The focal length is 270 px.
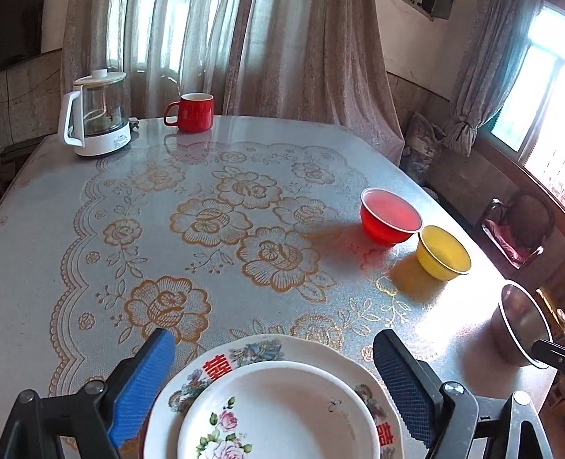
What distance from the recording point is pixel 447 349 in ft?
0.938

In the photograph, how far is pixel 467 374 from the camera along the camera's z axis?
259 millimetres

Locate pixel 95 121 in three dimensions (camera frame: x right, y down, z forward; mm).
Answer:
(-366, -226, 414)

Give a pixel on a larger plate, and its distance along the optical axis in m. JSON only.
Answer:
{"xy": [231, 361], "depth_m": 0.195}

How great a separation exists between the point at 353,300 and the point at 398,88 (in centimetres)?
262.4

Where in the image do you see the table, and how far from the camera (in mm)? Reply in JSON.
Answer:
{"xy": [54, 220], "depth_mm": 306}

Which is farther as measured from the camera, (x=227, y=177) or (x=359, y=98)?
(x=359, y=98)

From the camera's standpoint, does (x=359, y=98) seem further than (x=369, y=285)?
Yes

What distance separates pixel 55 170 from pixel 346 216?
0.583m

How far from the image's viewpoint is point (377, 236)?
40.5 centimetres

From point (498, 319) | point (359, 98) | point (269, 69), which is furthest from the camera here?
point (359, 98)

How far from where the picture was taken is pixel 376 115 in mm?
1856

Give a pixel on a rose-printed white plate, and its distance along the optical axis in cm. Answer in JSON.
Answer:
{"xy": [280, 440], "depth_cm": 17.1}

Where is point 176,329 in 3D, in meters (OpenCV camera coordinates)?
(-0.106, 0.098, 0.241)

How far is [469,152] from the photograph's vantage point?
2.024 m

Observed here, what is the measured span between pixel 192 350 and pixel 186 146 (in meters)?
0.447

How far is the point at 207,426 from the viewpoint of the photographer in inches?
6.25

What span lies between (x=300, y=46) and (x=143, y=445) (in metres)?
1.935

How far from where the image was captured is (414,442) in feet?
0.614

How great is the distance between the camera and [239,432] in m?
0.165
